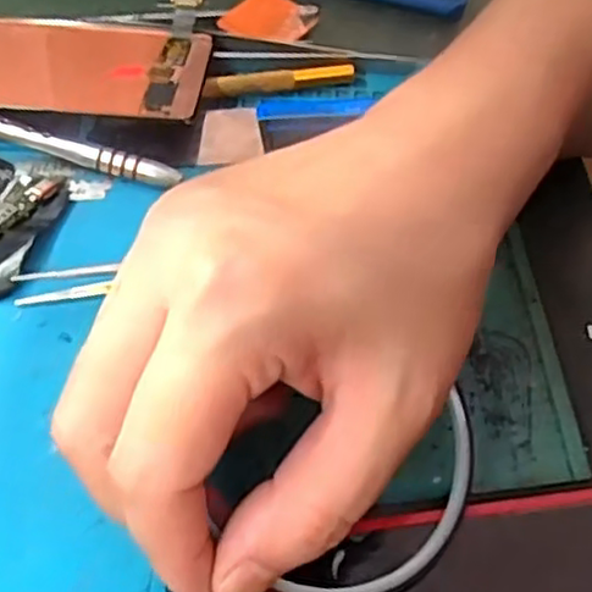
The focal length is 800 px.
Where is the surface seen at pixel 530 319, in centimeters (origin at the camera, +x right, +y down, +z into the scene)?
(7.8, 0.7, 27.4)

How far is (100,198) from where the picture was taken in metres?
0.285

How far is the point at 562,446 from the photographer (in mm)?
249

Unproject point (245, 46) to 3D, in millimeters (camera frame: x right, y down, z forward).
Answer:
(-21, -107, 332)

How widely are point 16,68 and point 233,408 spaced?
7.88 inches

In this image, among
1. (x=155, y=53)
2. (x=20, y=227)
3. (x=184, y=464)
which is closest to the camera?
(x=184, y=464)

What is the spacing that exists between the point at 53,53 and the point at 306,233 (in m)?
0.195

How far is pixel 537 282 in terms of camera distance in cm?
28.8

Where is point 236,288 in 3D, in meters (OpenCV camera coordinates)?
(-0.012, -0.002, 0.162)

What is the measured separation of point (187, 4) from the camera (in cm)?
32.3

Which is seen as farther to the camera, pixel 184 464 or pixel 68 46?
pixel 68 46

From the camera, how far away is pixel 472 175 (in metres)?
0.198

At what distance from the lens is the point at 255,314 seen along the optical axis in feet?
0.533

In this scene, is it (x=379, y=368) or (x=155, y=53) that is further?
(x=155, y=53)

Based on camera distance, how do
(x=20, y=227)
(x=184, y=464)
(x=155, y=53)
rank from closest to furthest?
(x=184, y=464)
(x=20, y=227)
(x=155, y=53)

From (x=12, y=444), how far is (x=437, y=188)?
0.139 meters

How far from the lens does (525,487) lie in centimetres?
23.9

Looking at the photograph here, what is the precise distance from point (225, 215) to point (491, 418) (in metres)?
0.120

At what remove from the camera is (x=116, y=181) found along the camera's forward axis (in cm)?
28.9

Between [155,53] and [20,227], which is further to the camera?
[155,53]

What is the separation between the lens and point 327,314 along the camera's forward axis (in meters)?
0.169

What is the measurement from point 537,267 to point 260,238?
0.155 m

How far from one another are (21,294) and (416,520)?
5.48 inches
